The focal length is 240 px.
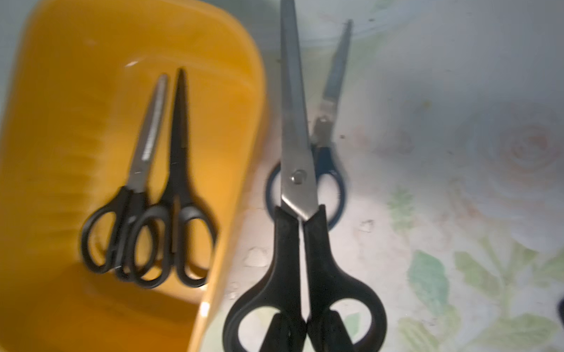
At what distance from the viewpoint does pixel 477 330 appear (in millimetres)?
180

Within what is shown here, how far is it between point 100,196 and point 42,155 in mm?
50

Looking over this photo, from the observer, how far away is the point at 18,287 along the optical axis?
7.73 inches

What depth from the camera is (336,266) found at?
0.283 ft

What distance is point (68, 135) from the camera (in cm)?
20.7

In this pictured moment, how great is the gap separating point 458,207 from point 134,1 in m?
0.275

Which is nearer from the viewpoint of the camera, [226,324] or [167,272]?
[226,324]

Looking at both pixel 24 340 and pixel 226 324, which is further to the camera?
pixel 24 340

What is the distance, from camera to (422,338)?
187 millimetres

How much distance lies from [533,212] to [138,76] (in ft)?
1.155

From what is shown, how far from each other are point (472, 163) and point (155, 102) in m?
0.274

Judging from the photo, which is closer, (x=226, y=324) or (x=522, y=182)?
(x=226, y=324)

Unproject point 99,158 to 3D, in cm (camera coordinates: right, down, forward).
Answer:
(-16.5, -1.5, 22.9)

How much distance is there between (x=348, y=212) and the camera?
19.9 cm

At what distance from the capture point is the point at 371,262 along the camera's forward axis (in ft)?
0.639

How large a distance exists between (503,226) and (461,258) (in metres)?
0.040

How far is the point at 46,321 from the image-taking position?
0.199 m

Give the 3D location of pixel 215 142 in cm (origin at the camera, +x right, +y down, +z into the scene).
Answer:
(-5.8, -2.7, 21.5)

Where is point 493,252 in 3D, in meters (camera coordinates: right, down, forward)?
(0.173, 0.058, 0.180)

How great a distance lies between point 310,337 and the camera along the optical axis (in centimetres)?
8.0

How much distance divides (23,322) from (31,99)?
6.11 inches
